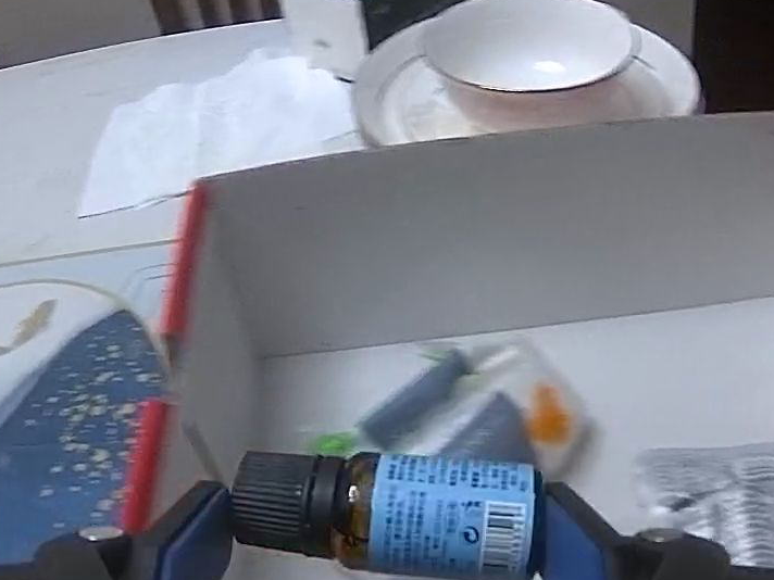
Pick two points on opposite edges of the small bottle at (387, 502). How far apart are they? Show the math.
True size ≈ 2.2 cm
Opposite edges: (382, 571), (391, 454)
Size in the image = √((391 − 382)² + (571 − 454)²) = 117 px
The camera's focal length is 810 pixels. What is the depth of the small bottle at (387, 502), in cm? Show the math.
Distance = focal length × true size / size in the image = 810 × 2.2 / 117 = 15.2 cm
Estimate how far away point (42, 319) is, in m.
0.440
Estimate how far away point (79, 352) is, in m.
0.416
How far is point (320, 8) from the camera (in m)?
0.542
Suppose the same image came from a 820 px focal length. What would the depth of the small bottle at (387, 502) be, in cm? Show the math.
Distance = focal length × true size / size in the image = 820 × 2.2 / 117 = 15.4 cm
